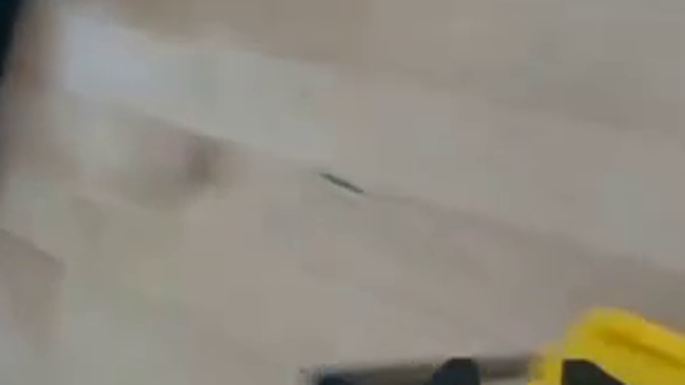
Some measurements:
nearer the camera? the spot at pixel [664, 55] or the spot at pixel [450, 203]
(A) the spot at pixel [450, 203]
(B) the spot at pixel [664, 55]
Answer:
B
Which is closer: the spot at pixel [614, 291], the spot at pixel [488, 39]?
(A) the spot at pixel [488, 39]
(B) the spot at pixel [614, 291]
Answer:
B
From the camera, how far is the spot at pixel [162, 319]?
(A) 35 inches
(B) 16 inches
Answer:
B
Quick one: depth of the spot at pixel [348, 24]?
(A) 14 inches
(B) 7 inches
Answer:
A
